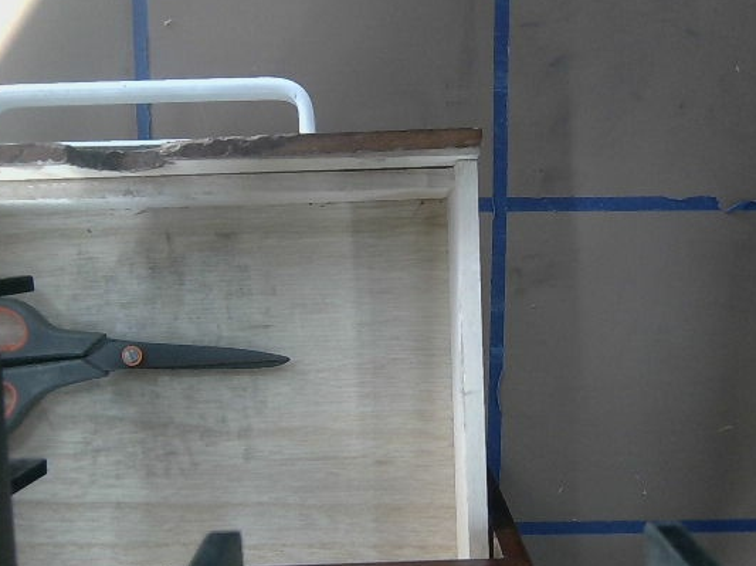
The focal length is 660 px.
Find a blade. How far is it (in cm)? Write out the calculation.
Pixel: (118, 355)
Endpoints: (88, 355), (265, 352)
Size in the image = √((265 - 88)² + (355 - 352)²) = 177 px
Actual size ≈ 9.0 cm
Depth = focal length · actual size / size in the image = 660 · 9.0 / 177 = 33.6 cm
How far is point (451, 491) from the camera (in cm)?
35.0
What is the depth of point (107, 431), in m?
0.35
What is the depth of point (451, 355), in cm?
33.4
